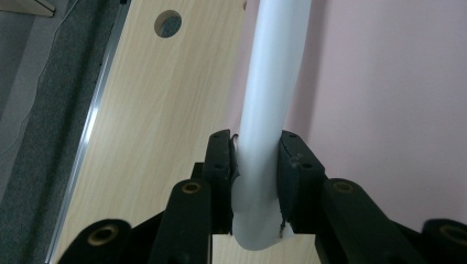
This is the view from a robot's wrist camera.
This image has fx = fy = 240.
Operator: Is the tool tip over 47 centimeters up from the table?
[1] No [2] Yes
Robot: 1
